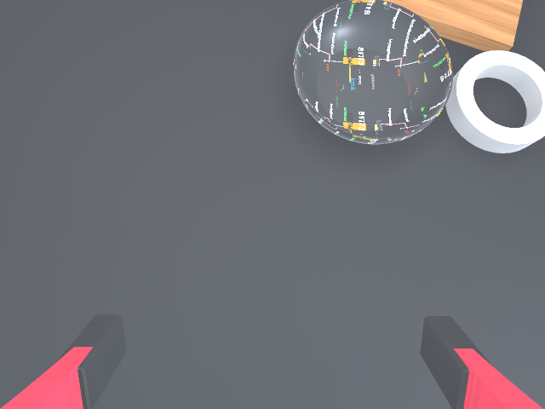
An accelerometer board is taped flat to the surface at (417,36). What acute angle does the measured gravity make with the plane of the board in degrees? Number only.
22
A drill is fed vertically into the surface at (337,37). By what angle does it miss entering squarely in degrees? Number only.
39
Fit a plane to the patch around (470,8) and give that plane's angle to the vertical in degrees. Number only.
90
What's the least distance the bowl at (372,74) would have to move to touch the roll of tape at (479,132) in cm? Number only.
1.9
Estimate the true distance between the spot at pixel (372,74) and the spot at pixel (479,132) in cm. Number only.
13.0
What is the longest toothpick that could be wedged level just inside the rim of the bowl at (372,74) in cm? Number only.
15.9
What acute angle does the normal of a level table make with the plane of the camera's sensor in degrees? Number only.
75
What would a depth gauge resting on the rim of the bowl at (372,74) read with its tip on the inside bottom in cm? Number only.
4.2
